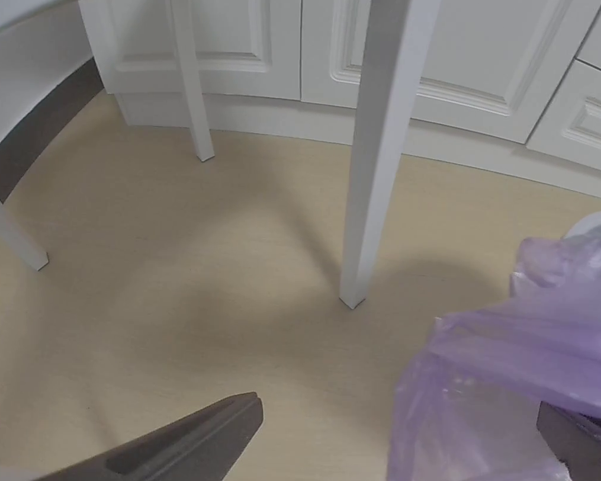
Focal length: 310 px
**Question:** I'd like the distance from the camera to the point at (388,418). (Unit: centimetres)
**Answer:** 29.4

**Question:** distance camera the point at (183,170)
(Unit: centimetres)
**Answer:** 54.1

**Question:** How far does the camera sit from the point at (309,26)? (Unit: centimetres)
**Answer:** 39.1

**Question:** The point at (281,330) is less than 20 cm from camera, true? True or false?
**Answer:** false

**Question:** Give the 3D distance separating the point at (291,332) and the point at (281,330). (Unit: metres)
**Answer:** 0.012

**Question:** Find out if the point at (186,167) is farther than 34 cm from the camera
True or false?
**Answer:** true

